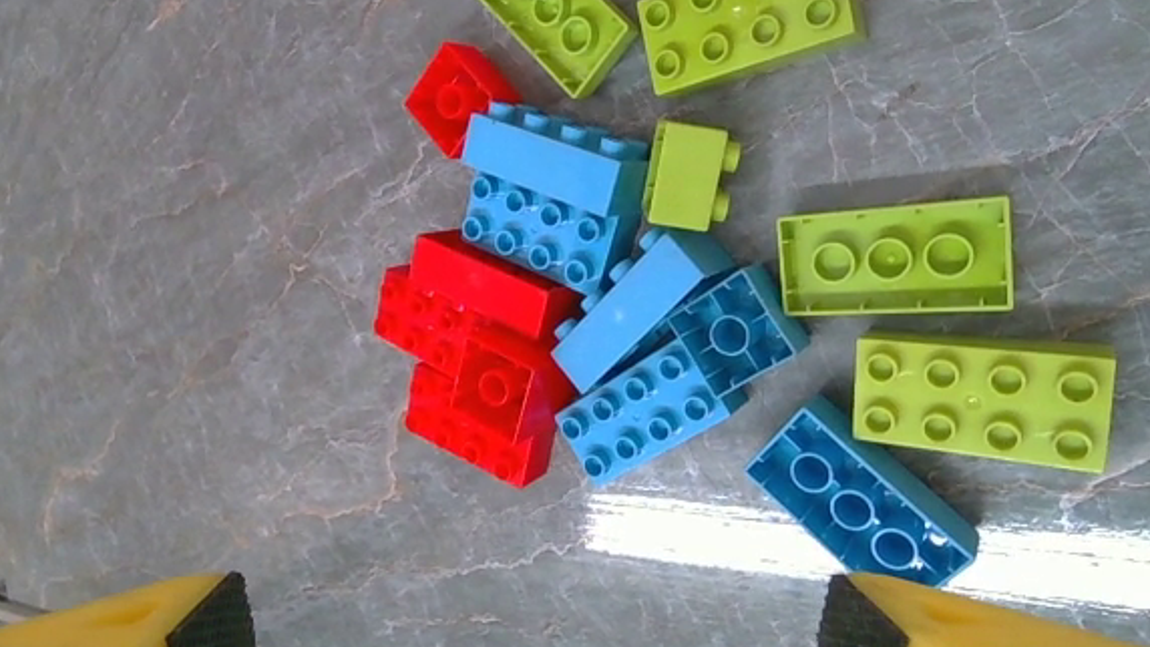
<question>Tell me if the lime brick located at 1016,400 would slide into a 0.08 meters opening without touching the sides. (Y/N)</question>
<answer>Y</answer>
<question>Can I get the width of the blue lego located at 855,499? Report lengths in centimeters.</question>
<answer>From the image, the width of the blue lego located at 855,499 is estimated at 3.5 centimeters.</answer>
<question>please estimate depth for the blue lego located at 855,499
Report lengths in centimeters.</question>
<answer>From where the picture was taken, the blue lego located at 855,499 is about 24.7 centimeters away.</answer>
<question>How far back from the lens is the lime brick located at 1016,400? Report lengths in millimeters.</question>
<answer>From where the picture was taken, the lime brick located at 1016,400 is about 215 millimeters away.</answer>
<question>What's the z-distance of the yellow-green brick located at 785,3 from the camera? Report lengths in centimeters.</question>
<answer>Looking through the camera, the yellow-green brick located at 785,3 is about 23.1 centimeters away.</answer>
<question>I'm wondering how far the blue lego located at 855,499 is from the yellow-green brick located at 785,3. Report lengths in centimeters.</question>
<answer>The straight-line distance between the yellow-green brick located at 785,3 and the blue lego located at 855,499 is 15.4 centimeters.</answer>
